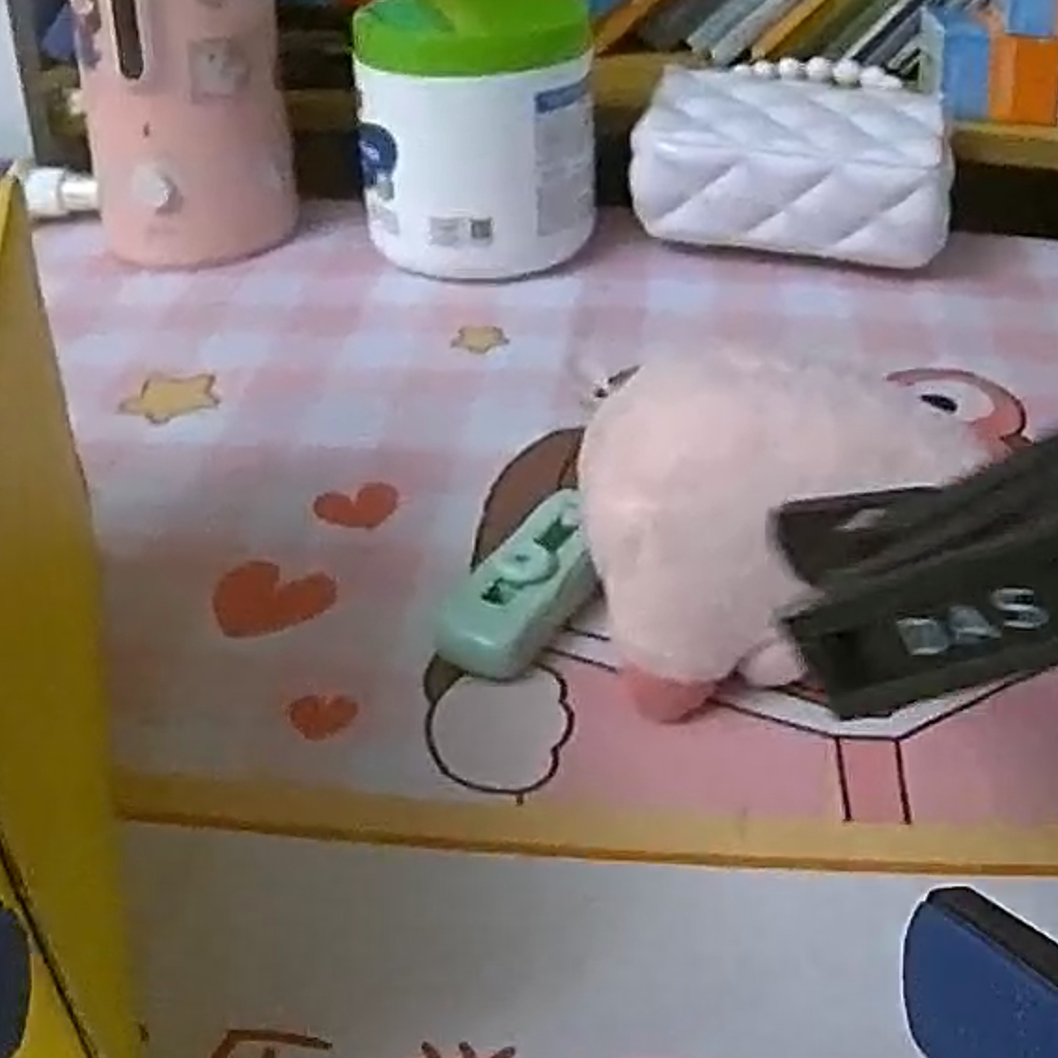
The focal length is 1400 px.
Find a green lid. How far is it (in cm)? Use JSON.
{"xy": [474, 28], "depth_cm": 49.3}
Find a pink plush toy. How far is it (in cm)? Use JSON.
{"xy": [711, 497], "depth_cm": 30.6}
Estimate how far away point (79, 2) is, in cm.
51.2
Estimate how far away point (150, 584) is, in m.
0.39
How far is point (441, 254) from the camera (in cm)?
52.7
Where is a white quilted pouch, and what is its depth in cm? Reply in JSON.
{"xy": [795, 170], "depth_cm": 50.3}
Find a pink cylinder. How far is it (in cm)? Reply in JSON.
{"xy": [180, 68], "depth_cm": 51.4}
